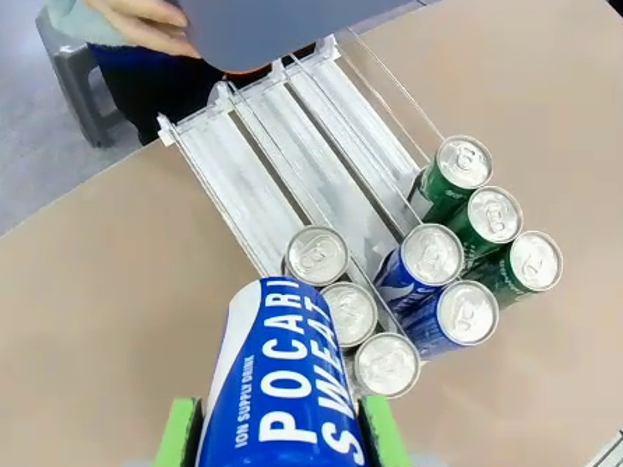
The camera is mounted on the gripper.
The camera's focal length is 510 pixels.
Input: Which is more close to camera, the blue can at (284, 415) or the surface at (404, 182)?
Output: the blue can at (284, 415)
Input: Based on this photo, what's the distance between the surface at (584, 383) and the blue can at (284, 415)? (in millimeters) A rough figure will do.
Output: 522 mm
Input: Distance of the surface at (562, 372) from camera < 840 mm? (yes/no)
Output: yes
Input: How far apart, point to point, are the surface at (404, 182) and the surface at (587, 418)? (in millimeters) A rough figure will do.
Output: 349 mm
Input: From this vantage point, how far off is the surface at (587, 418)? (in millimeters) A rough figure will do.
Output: 494 mm
